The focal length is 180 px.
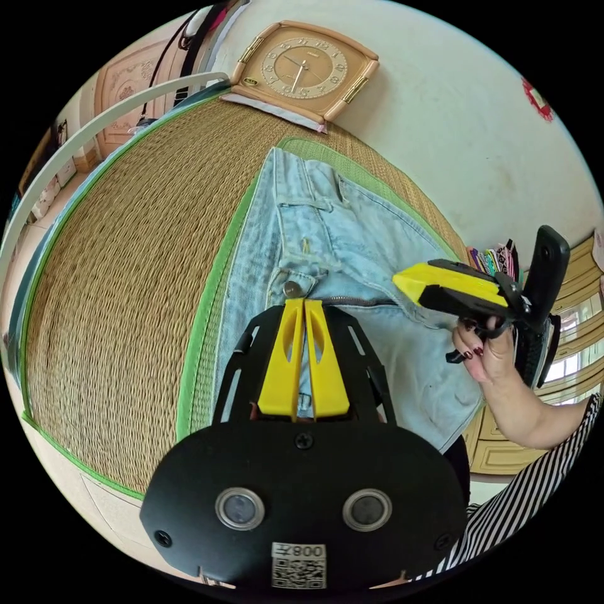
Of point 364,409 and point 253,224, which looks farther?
point 253,224

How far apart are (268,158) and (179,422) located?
0.383 meters

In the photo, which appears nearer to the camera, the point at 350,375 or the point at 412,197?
the point at 350,375

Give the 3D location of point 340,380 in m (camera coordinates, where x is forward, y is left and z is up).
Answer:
(0.071, -0.015, -0.031)

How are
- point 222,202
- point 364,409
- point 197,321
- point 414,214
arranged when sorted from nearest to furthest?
point 364,409, point 197,321, point 222,202, point 414,214

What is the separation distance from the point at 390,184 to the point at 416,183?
1.088 ft

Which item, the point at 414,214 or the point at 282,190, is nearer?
the point at 282,190

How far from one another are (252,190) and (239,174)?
0.141 ft

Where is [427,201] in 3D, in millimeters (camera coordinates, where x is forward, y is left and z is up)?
(633, -580, 506)

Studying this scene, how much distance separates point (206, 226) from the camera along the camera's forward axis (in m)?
0.180

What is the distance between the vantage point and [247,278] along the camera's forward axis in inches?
7.10

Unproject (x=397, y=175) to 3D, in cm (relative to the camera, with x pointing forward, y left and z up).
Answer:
(53.8, -37.2, 52.9)

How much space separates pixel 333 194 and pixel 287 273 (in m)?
0.172

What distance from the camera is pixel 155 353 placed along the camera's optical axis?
12.8 cm

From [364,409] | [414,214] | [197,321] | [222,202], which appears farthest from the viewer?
[414,214]

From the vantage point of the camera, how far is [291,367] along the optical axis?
77mm

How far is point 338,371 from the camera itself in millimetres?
75

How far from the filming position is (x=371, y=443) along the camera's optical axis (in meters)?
0.045

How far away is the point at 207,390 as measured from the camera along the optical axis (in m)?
0.141

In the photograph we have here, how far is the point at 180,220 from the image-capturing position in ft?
0.547

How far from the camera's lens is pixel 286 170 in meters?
0.230

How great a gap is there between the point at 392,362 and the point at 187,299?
27.3 centimetres
